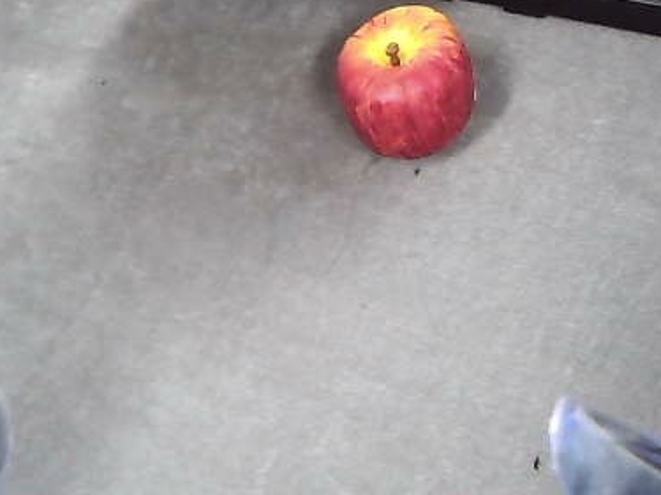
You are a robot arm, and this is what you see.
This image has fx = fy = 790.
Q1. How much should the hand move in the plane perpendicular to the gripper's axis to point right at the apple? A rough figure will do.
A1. right by 0.06 metres and up by 0.02 metres

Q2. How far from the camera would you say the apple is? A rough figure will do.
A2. roughly 0.38 metres

